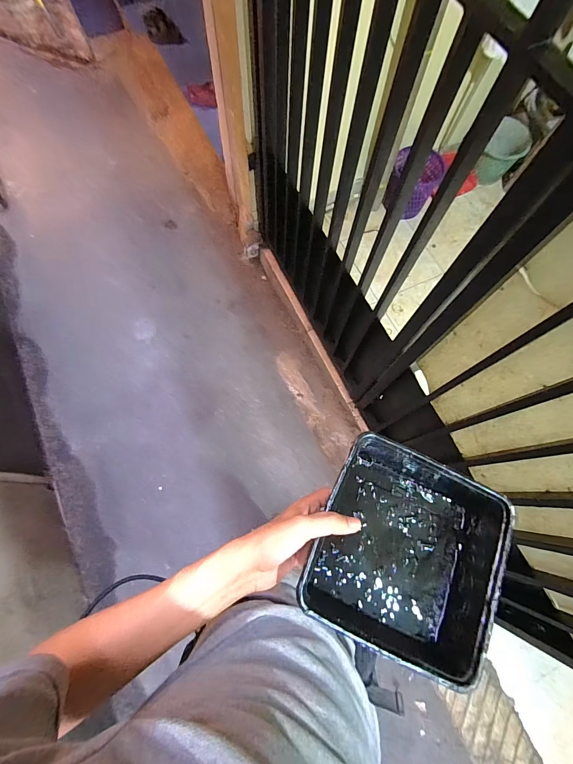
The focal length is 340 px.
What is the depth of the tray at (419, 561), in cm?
39.3
